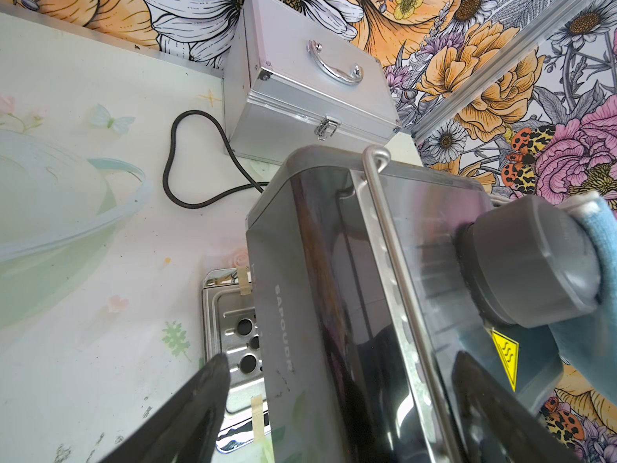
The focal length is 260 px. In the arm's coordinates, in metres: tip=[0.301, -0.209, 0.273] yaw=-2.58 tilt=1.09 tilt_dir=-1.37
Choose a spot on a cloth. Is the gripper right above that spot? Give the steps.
Cloth: at (615, 344)
Going straight down, the gripper lands at: (324, 370)
Offset right in the image: about 0.159 m
Offset up in the image: about 0.012 m
Image right, in the arm's axes = (cos(yaw), sin(yaw)) = (cos(-2.58), sin(-2.58)) = (-0.846, -0.533)
Image up, in the arm's axes = (-sin(yaw), cos(yaw)) = (0.533, -0.846)
Move = offset right * image right + offset up * image up = 0.159 * (-0.846, -0.533) + 0.012 * (0.533, -0.846) = (-0.128, -0.095) m
Target = tip + move = (0.301, -0.209) + (-0.128, -0.095) = (0.173, -0.304) m
Length of the move = sqrt((-0.128)^2 + (-0.095)^2) = 0.159 m
Lined up (within 0.02 m)? 0.159 >= 0.02, so no
